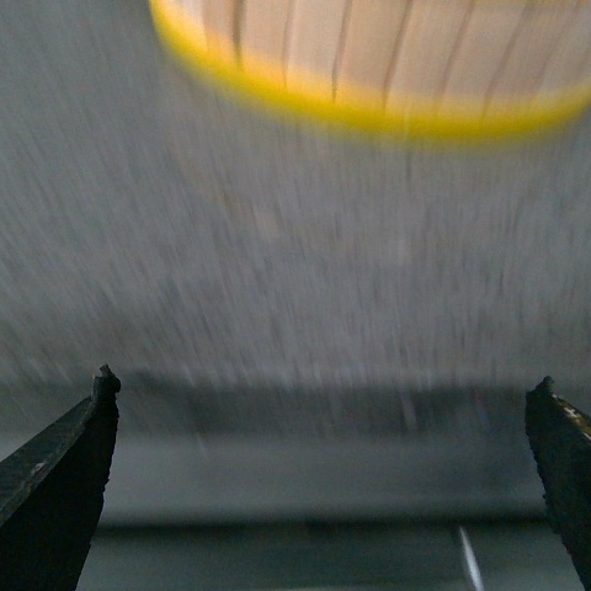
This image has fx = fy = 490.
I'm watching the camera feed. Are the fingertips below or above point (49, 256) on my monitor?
The fingertips appear below point (49, 256) in the image.

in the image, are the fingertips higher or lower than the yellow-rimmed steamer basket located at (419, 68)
In the image, the fingertips appear lower than the yellow-rimmed steamer basket located at (419, 68).

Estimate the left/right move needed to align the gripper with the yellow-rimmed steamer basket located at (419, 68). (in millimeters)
Should be 37 millimeters to the right.

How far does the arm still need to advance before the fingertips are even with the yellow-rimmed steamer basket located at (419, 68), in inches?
3.6 inches from the fingertips.

